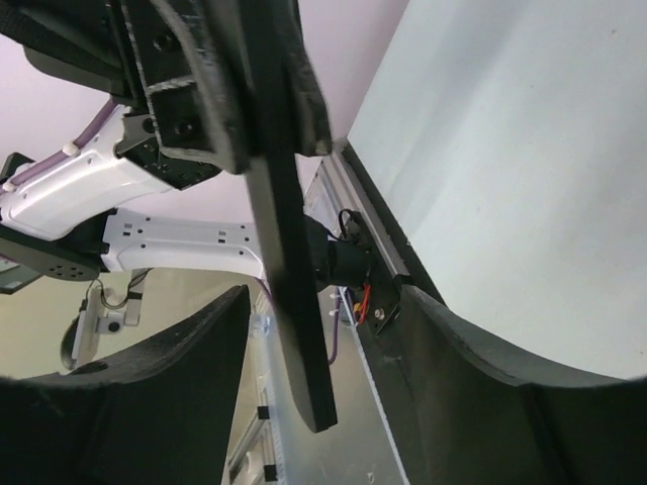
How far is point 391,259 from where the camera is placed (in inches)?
20.56

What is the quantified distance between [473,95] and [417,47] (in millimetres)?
165

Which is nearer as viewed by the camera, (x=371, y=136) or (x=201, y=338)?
(x=201, y=338)

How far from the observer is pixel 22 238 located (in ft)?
1.208

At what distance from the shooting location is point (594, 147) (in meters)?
0.302

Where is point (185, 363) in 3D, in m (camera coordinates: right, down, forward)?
(-0.028, 0.023, 0.078)

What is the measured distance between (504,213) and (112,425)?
37.6 centimetres

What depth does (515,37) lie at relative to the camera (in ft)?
1.288

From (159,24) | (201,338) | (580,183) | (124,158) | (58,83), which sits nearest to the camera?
(201,338)

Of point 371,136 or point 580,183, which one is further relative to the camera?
point 371,136

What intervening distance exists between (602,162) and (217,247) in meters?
0.383

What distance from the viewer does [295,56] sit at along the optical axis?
9.6cm

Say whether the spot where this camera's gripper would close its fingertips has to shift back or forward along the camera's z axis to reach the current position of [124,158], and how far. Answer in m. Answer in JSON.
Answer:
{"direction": "forward", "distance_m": 0.134}

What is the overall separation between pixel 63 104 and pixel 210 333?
706 mm

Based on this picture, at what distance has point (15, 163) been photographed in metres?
0.381

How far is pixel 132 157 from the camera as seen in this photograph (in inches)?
11.09

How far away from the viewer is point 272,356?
2.907 ft

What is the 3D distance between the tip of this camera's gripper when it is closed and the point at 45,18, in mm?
190

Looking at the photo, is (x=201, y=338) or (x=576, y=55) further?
(x=576, y=55)

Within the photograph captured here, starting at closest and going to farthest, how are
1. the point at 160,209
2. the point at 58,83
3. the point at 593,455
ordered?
the point at 593,455, the point at 58,83, the point at 160,209

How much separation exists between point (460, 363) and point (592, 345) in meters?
0.267

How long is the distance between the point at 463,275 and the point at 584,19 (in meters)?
0.246

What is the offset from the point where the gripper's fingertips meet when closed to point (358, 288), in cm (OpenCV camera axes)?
(4.3, 4.4, 40.1)

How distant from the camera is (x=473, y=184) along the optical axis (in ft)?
1.358

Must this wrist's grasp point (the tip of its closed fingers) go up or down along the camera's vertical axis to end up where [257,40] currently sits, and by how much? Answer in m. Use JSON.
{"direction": "up", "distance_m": 0.064}

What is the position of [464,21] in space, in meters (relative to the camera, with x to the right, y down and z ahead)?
(0.163, -0.266, 0.466)

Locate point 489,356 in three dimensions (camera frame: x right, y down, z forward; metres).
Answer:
(0.032, 0.022, 0.079)
